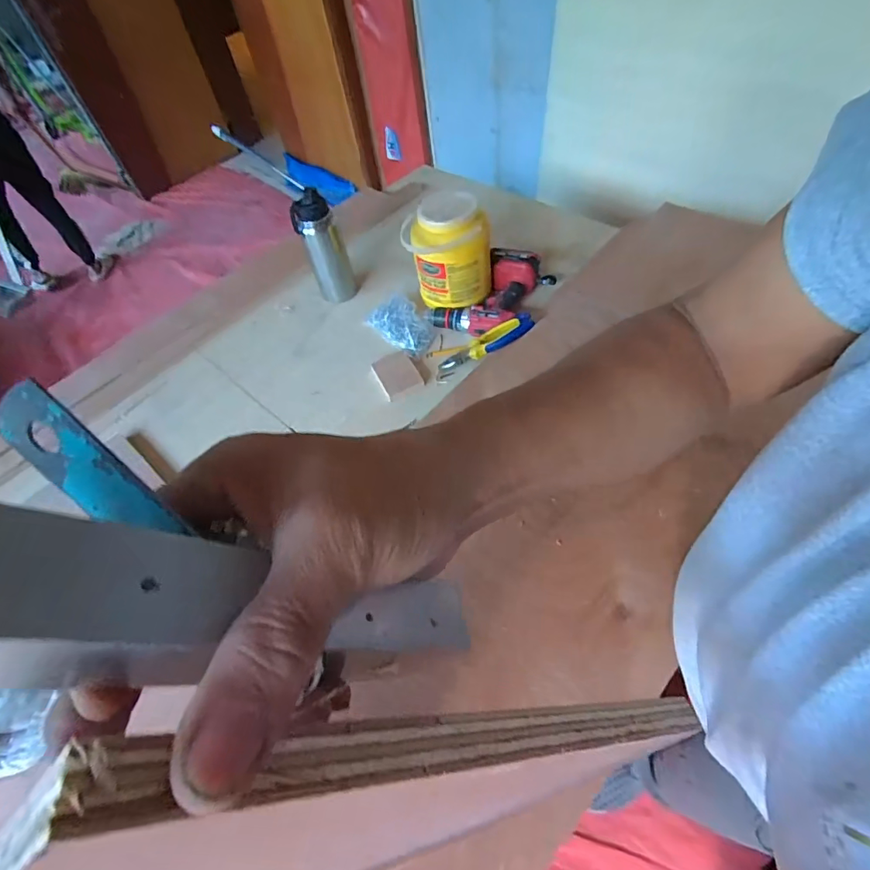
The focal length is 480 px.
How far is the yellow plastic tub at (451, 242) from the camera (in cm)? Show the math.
Endpoints: (446, 190), (446, 308)
Real size: about 24.5 cm
Apparent size = 308 - 190 = 118 px
Distance from the camera = focal length * real size / apparent size = 480 * 24.5 / 118 = 99.7 cm
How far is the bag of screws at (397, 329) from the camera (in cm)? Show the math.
Endpoints: (380, 304), (428, 348)
Real size: about 14.3 cm
Apparent size = sqrt((428 - 380)^2 + (348 - 304)^2) = 65 px
Distance from the camera = focal length * real size / apparent size = 480 * 14.3 / 65 = 105.6 cm
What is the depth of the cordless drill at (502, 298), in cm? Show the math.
Endpoints: (439, 328), (535, 254)
Real size: about 26.8 cm
Apparent size = sqrt((535 - 439)^2 + (328 - 254)^2) = 121 px
Distance from the camera = focal length * real size / apparent size = 480 * 26.8 / 121 = 106.3 cm
